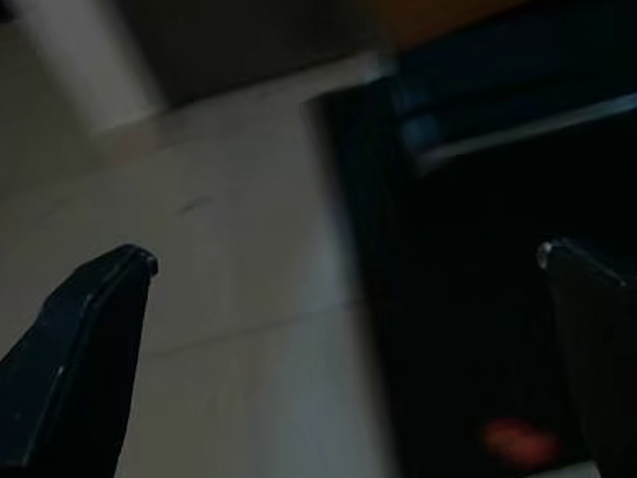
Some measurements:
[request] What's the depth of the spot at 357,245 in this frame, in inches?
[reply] Roughly 44.7 inches.
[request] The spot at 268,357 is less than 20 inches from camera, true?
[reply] Nope.
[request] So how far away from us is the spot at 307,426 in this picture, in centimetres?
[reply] Roughly 96.7 centimetres.
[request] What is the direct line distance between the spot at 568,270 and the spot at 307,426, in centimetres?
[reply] Roughly 90.0 centimetres.
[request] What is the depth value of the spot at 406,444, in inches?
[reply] Roughly 35.7 inches.
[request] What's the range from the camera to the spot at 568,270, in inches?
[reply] Roughly 4.2 inches.
